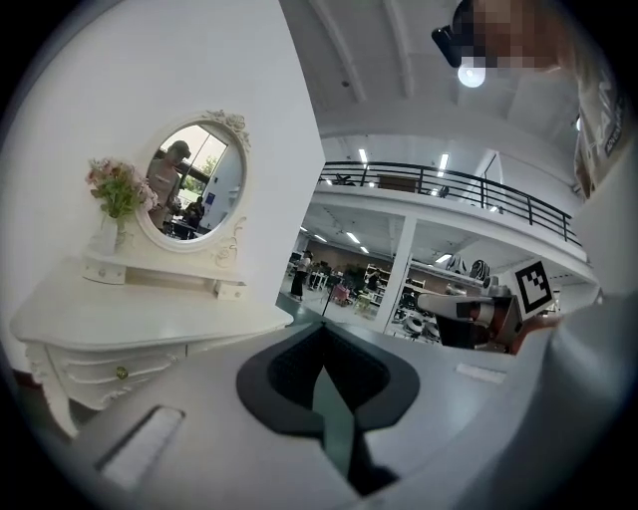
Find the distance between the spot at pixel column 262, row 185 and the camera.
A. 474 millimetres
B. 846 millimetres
B
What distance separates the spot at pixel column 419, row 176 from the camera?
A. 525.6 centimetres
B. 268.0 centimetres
B
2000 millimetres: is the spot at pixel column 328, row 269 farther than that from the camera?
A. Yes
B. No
A
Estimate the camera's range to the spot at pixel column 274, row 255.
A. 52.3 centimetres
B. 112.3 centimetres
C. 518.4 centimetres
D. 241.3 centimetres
B
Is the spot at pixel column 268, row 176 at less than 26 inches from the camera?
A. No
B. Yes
A
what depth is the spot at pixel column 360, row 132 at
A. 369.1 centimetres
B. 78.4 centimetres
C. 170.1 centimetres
A
